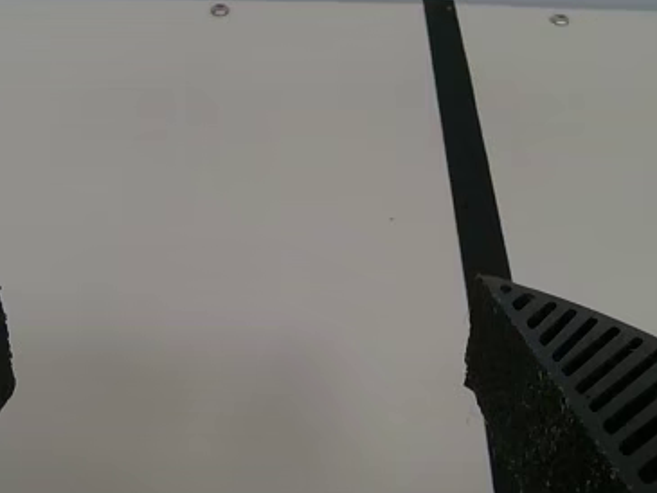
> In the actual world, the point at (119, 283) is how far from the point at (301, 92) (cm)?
Straight line: 19.4 cm.
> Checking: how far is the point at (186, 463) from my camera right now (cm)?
The point at (186, 463) sits about 29.6 cm away.
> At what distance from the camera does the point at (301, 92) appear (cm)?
Somewhere near 48.4 cm.
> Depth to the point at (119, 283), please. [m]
About 0.362 m.
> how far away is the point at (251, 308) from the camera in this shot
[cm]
Estimated at 35.7 cm.
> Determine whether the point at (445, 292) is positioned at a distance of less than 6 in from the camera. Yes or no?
no
